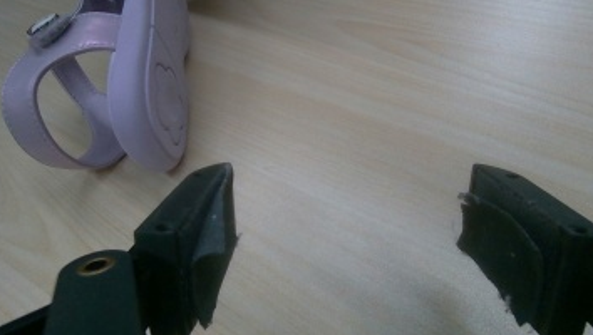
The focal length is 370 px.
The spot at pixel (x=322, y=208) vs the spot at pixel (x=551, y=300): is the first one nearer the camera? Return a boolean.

false

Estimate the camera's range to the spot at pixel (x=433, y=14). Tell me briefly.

Depth: 21.5 cm.

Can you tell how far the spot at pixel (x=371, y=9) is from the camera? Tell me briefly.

Around 23.0 cm.

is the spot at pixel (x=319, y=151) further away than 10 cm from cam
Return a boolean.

true

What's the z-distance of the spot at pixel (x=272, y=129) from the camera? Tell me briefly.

18.3 cm.

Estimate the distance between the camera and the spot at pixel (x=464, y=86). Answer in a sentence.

Its depth is about 17.6 cm.

